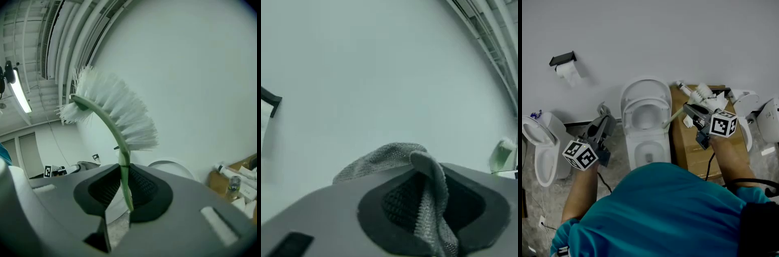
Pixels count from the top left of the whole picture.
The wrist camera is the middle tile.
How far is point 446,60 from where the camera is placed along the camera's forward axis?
0.810 m

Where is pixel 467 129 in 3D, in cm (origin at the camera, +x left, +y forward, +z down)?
(-73.7, 102.5, 3.3)

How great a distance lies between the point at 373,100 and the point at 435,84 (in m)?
0.460

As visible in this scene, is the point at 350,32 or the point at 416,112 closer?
the point at 350,32

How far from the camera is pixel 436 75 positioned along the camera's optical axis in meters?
0.788

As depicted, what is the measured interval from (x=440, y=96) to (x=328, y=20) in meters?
0.840

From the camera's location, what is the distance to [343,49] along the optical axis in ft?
1.759

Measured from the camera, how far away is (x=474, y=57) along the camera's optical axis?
978 millimetres

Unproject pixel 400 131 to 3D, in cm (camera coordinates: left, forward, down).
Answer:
(-6.5, 73.1, 2.0)

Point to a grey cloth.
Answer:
[429,220]

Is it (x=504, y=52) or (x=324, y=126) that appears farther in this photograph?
(x=504, y=52)

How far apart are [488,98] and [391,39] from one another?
1.369 metres

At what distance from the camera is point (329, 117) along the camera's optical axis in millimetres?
571

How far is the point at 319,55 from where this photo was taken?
50.0 cm

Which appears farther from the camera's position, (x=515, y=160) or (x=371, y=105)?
(x=515, y=160)

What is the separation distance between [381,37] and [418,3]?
0.497m

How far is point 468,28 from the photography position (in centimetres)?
80.8

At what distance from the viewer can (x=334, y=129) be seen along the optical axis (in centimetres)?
58.8
